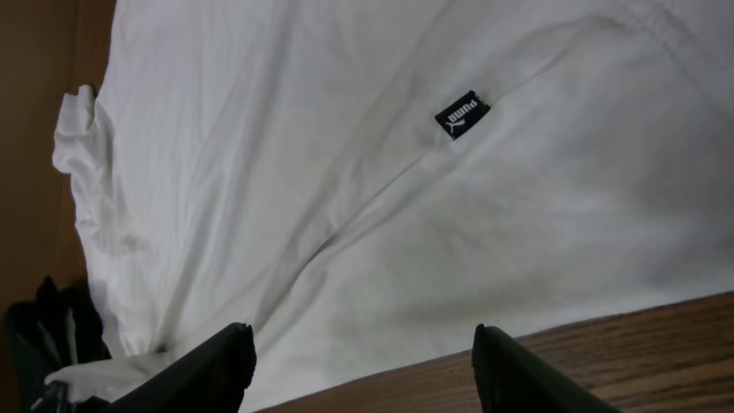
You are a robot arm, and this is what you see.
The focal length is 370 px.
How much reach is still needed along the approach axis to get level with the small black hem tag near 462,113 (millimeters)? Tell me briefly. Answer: The small black hem tag near 462,113 is 63 mm ahead.
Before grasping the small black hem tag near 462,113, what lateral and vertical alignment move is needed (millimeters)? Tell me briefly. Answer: The offset is 35 mm right and 46 mm up.
